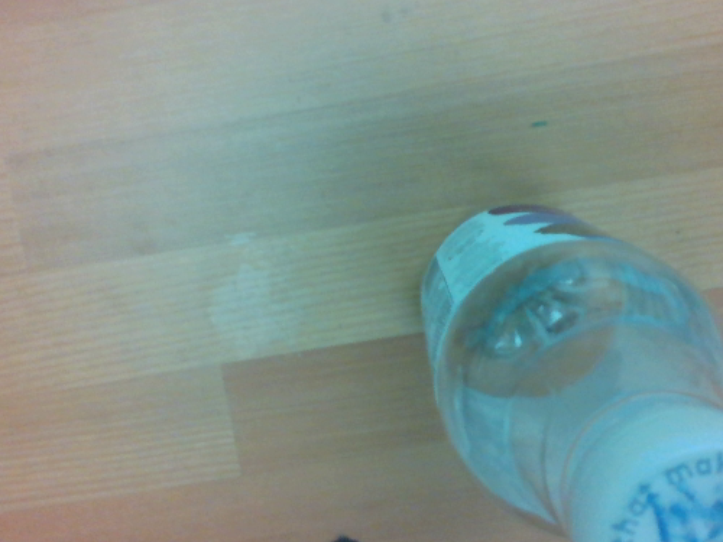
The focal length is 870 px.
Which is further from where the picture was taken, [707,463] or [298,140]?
[298,140]

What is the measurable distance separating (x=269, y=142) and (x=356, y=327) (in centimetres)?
7.4

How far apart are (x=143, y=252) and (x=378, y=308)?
0.283 ft

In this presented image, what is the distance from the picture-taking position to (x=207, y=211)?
1.040ft

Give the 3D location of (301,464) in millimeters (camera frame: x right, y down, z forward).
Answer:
(-22, 71, 328)

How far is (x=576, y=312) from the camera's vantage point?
19.0 centimetres

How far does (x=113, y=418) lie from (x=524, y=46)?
0.199m

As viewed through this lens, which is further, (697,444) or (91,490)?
(91,490)

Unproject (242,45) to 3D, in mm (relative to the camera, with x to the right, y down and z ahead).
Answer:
(-42, -80, 309)

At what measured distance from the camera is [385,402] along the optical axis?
12.78 inches

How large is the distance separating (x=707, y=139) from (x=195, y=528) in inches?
9.21

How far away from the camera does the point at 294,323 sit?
321 mm

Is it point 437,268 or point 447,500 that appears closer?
point 437,268

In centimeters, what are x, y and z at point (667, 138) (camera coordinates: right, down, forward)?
(11.0, -4.8, 31.1)

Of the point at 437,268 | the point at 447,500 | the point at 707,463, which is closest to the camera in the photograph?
the point at 707,463

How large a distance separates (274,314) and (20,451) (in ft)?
0.340

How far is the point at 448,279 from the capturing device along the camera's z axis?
0.809 ft

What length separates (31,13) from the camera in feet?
1.014

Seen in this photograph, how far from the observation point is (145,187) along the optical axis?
316 millimetres

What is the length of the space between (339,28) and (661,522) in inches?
8.91

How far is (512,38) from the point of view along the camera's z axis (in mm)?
308

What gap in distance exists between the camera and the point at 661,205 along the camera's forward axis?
12.36 inches

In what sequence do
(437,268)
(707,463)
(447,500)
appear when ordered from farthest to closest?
1. (447,500)
2. (437,268)
3. (707,463)
